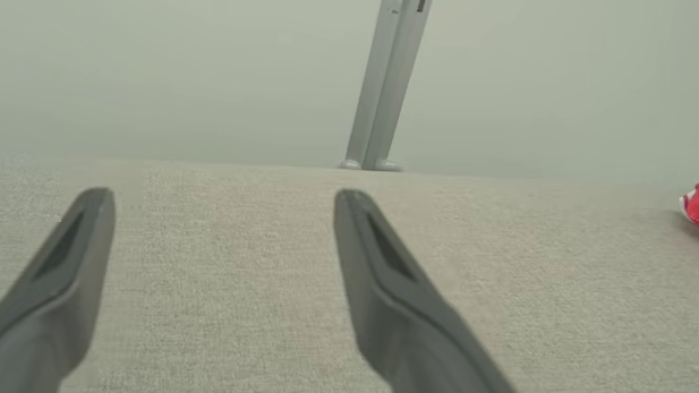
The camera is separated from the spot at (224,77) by 75.3 centimetres.
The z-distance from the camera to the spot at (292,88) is 79.3 centimetres.
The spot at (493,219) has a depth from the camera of 49.7 centimetres.
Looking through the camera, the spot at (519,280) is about 41.2 centimetres away.
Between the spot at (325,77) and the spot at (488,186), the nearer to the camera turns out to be the spot at (488,186).
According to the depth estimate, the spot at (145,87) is 72.3 centimetres from the camera.
